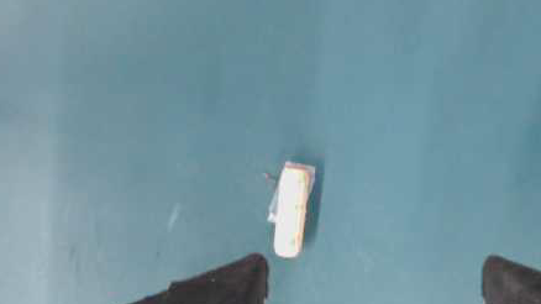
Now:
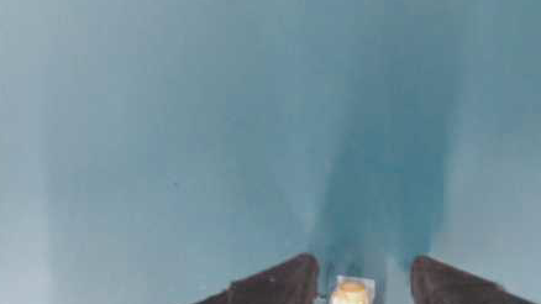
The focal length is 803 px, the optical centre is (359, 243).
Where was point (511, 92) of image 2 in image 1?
[434, 36]
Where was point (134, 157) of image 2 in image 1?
[145, 66]
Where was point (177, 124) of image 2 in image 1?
[180, 42]
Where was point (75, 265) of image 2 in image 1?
[93, 148]
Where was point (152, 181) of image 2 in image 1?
[158, 85]
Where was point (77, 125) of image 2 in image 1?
[105, 38]
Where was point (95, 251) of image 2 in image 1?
[109, 138]
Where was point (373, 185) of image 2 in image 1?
[327, 101]
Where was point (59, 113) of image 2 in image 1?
[92, 27]
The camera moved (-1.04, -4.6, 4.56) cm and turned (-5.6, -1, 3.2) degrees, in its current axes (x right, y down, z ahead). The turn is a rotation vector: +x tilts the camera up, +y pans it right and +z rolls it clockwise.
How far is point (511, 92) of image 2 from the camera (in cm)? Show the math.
In image 1: (434, 36)
Lens distortion: small
Corrected for the turn = (434, 36) rotated by (5.6, 1, -3.2) degrees = (436, -55)
Disparity in y = -55 − 92 = -147 px
Pixels from centre = -55 − 243 = -298 px
Depth = (focal length × move down − pixels from centre × move ahead) / disparity = (803 × (-4.6) − (-298) × 4.56) / (-147) = (-3693.8 − (-1358.88)) / (-147) = -2334.92 / (-147) = 15.9 cm
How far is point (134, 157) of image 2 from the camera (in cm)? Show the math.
In image 1: (145, 66)
Lens distortion: small
Corrected for the turn = (145, 66) rotated by (5.6, 1, -3.2) degrees = (143, -5)
Disparity in y = -5 − 157 = -162 px
Pixels from centre = -5 − 243 = -248 px
Depth = (focal length × move down − pixels from centre × move ahead) / disparity = (803 × (-4.6) − (-248) × 4.56) / (-162) = (-3693.8 − (-1130.88)) / (-162) = -2562.92 / (-162) = 15.8 cm
